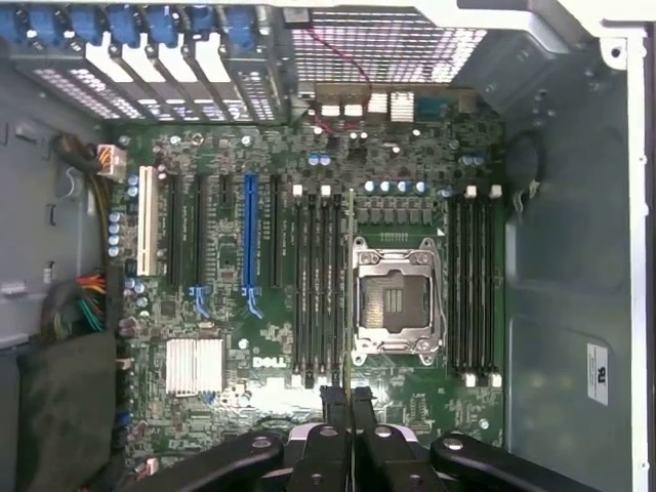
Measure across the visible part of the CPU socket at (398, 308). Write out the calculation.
Physical span ≈ 8.3 cm
Opposite edges: (398, 249), (398, 353)
Span in pixels = 353 - 249 = 104 px
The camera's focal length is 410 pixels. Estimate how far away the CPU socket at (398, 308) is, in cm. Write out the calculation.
Depth = focal length × physical span / span in pixels = 410 × 8.3 / 104 = 32.7 cm
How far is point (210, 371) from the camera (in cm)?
31.7
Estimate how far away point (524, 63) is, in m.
0.22
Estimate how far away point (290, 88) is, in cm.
30.4
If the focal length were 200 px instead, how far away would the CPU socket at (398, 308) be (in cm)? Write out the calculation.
Depth = focal length × physical span / span in pixels = 200 × 8.3 / 104 = 16.0 cm
